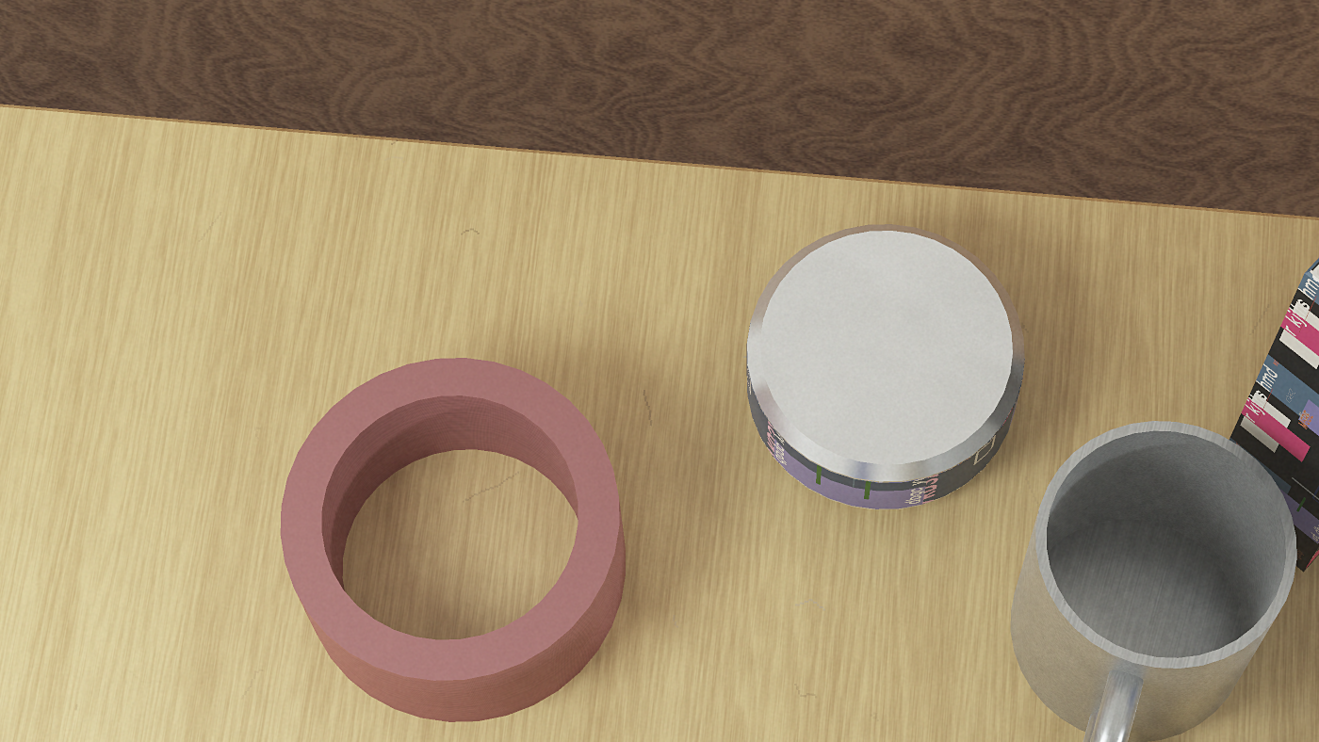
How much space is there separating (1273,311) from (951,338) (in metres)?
0.11

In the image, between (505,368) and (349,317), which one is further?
(349,317)

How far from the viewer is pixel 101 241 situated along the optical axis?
0.95 meters

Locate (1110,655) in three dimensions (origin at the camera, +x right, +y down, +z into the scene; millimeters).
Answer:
(124, 79, 802)

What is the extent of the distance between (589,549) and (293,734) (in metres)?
0.11

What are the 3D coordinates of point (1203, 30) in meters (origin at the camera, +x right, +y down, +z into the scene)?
(0.233, -0.146, 1.247)

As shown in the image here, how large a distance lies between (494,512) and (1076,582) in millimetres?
181

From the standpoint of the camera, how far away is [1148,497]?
2.879 ft

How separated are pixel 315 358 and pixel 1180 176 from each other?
58.3cm

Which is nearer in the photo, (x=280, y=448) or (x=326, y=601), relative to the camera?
(x=326, y=601)

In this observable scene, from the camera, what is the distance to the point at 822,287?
89.5 cm

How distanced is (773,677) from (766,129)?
0.54 m

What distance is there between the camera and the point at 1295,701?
34.63 inches

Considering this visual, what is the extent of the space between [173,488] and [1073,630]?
0.29m

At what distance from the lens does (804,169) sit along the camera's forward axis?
4.655 feet

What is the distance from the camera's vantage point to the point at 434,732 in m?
0.88

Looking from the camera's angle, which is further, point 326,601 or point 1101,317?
point 1101,317

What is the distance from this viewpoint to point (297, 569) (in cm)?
85.3

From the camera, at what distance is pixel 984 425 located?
878mm

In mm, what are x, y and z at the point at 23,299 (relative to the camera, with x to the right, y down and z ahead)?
(-206, -23, 939)

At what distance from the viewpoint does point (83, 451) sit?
3.018ft
